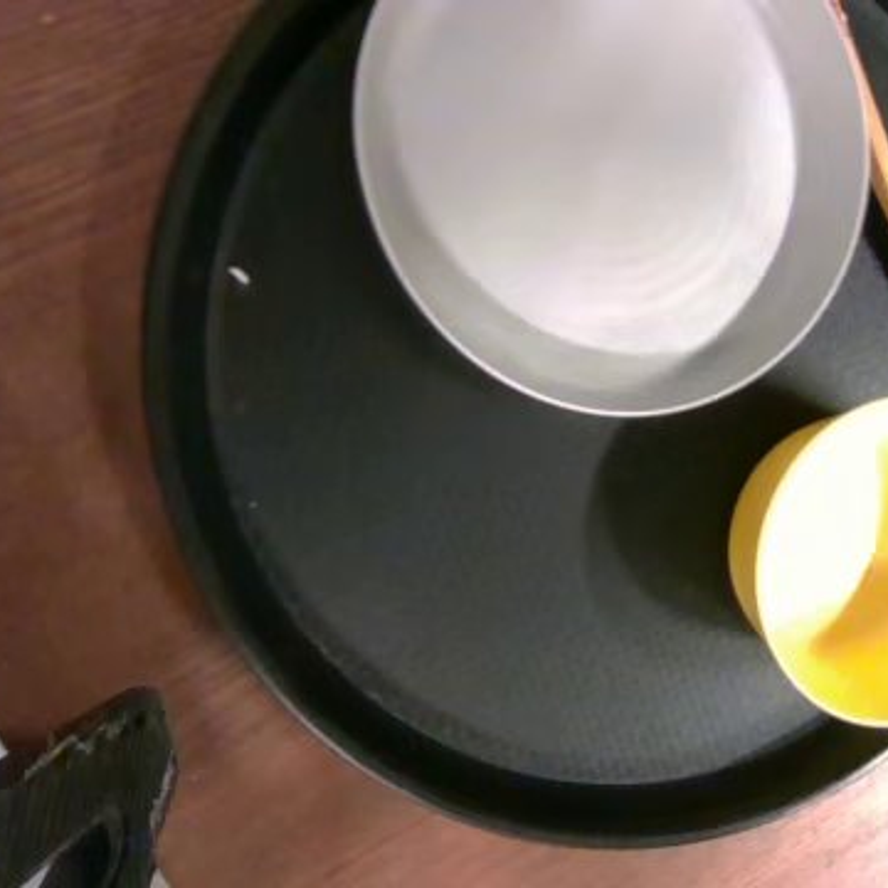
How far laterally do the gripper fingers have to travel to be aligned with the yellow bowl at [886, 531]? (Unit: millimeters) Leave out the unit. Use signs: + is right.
136
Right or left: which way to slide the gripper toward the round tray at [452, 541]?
left
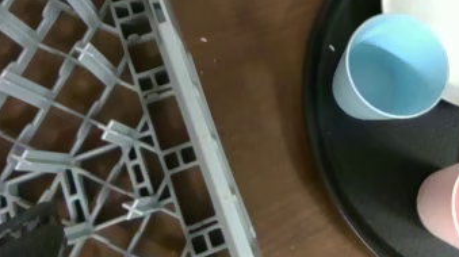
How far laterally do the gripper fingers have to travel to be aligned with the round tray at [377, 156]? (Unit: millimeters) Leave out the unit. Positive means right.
84
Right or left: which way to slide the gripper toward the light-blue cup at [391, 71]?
right
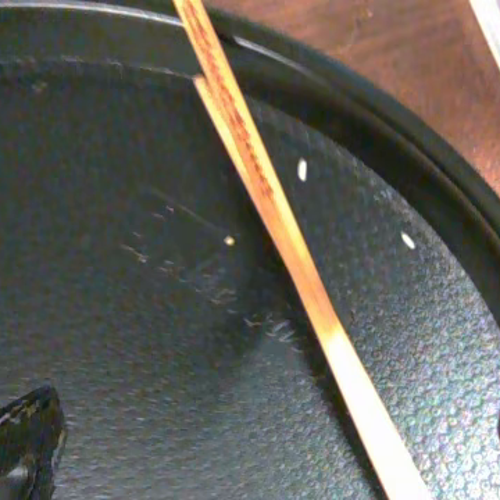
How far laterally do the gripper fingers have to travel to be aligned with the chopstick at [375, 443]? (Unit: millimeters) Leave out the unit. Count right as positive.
30
